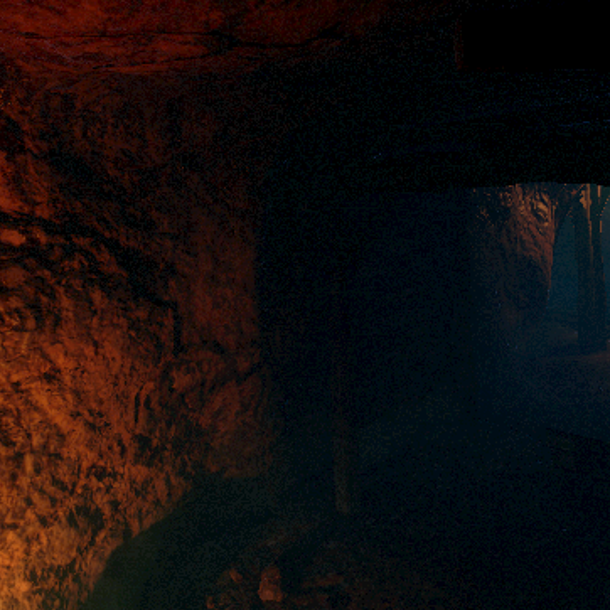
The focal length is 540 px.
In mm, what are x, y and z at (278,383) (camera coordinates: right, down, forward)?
(-268, 854, 6511)

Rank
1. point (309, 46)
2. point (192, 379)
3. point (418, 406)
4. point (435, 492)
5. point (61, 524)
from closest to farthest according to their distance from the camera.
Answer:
1. point (309, 46)
2. point (61, 524)
3. point (192, 379)
4. point (435, 492)
5. point (418, 406)

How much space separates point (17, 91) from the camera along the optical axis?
355 centimetres

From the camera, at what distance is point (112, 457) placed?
5.33m

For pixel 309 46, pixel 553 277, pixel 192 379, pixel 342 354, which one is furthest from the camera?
pixel 553 277

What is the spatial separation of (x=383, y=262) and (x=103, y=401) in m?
3.91

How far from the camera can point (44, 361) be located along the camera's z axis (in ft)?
15.1

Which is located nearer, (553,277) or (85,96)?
(85,96)

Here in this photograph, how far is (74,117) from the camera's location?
4.11 meters

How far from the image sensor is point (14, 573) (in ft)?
15.1

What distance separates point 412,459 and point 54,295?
5248 millimetres

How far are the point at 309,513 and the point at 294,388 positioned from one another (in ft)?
4.75

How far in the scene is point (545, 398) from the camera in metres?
9.35

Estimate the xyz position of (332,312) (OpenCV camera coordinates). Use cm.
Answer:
(35, 5, 629)

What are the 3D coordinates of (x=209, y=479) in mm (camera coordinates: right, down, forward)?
(-1003, 1847, 6416)

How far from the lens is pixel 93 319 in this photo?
479cm

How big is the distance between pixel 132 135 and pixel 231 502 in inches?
166

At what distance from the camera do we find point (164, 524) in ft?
19.1

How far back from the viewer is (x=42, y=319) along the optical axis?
4482 mm

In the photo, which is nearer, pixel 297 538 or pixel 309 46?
pixel 309 46

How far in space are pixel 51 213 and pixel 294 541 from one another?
168 inches

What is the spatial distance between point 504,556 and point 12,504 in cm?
438

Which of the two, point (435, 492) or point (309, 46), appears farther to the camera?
point (435, 492)
